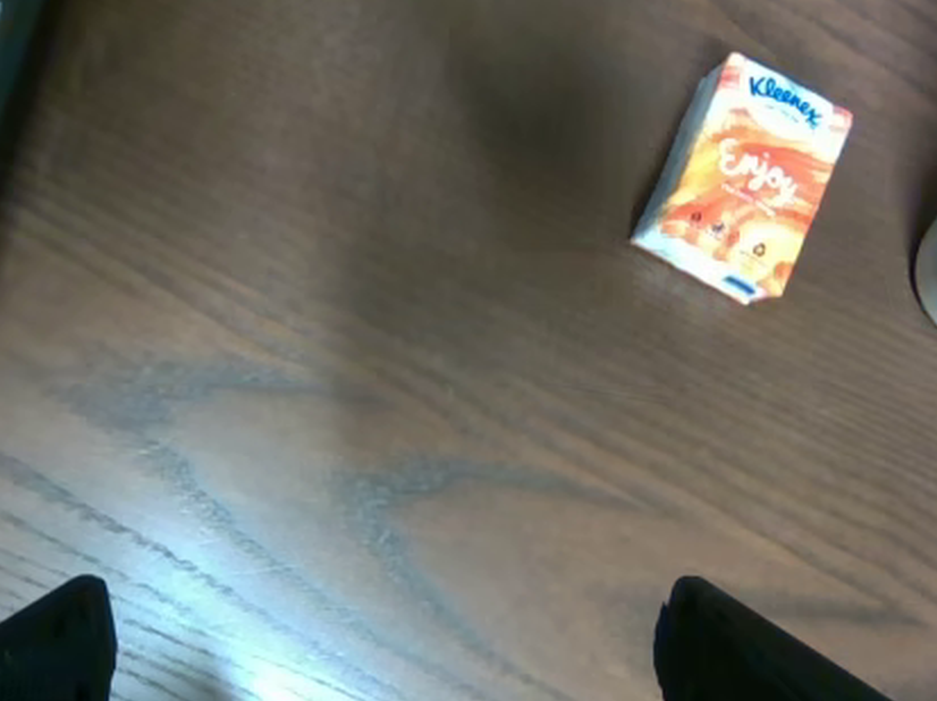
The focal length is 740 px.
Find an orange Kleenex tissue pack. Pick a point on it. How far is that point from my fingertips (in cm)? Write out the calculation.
Where the fingertips would meet: at (374, 619), depth ≈ 9.5 cm
Orange Kleenex tissue pack: at (727, 218), depth ≈ 24.9 cm
Ahead = object depth - fingertip depth = 24.9 - 9.5 = 15.4 cm
Right of the fingertips ≈ 11.8 cm
Down from the fingertips ≈ -8.1 cm
Distance = √(ahead² + right² + down²) = √(15.4² + 11.8² + (-8.1)²) = 21.0 cm
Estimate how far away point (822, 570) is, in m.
0.27
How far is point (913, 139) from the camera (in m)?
0.29
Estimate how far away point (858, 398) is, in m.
0.28
